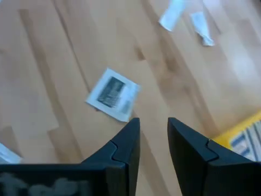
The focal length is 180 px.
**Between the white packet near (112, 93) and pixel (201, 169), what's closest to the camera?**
pixel (201, 169)

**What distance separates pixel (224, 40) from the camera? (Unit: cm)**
~28.0 centimeters

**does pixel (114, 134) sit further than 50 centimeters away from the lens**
nope

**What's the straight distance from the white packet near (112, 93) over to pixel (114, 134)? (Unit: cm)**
~4.9 centimeters

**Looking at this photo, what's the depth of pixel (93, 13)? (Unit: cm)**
~24.4 centimeters

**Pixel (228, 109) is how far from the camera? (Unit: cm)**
~25.1 centimeters

